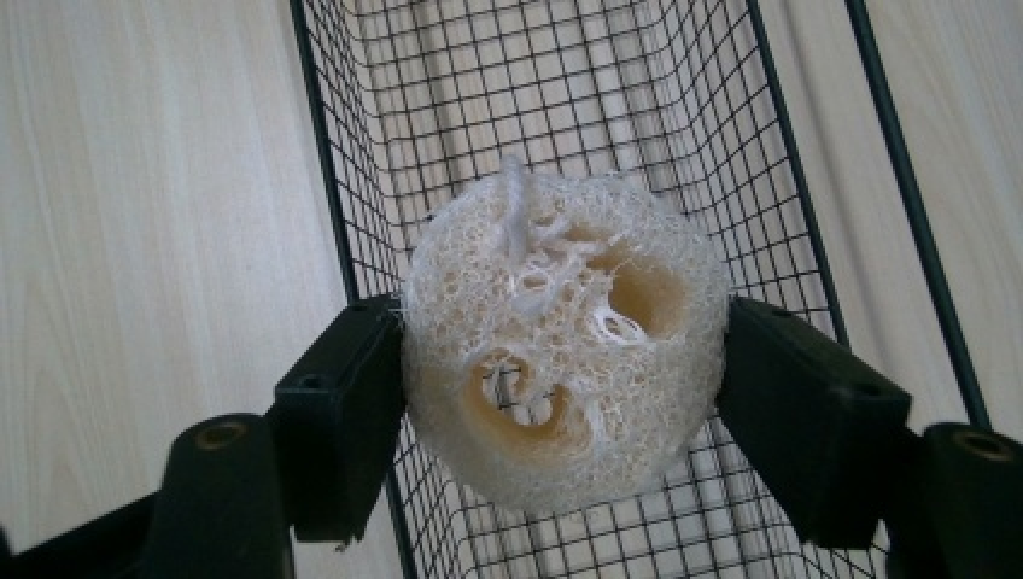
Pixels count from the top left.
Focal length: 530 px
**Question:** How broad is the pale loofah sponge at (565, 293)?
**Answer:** 5.6 cm

